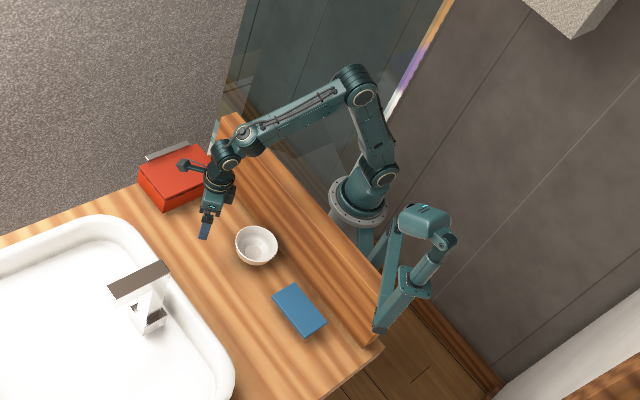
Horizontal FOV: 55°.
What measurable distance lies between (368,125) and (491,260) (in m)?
1.140

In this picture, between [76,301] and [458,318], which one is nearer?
[76,301]

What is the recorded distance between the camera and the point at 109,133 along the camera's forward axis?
7.237ft

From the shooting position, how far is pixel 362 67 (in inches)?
50.58

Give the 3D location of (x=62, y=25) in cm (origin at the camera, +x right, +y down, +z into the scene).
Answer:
(-72.5, -49.1, 171.9)

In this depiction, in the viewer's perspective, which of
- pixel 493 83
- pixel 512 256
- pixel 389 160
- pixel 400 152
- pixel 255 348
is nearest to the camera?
pixel 255 348

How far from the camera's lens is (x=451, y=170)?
2.296 meters

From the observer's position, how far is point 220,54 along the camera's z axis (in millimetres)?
2291

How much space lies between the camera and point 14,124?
6.150ft

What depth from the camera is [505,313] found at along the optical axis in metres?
2.365

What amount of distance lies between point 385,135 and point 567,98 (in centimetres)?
73.6

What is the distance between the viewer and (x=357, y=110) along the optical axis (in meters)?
1.335

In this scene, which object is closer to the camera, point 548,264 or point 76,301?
point 76,301

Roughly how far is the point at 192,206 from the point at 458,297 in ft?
4.404

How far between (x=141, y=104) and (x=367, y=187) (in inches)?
39.65

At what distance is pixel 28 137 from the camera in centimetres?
195.4

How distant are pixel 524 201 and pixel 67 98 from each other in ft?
5.099

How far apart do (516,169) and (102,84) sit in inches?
55.62

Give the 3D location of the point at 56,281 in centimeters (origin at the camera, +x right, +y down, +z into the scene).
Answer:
(-57.6, 17.8, 133.5)

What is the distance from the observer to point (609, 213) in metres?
1.903

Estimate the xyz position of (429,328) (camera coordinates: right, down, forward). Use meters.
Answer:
(0.478, 0.561, 2.667)

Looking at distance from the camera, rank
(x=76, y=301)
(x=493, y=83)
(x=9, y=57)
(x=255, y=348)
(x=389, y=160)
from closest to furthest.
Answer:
(x=76, y=301), (x=255, y=348), (x=389, y=160), (x=9, y=57), (x=493, y=83)

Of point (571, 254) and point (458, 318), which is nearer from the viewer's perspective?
point (571, 254)
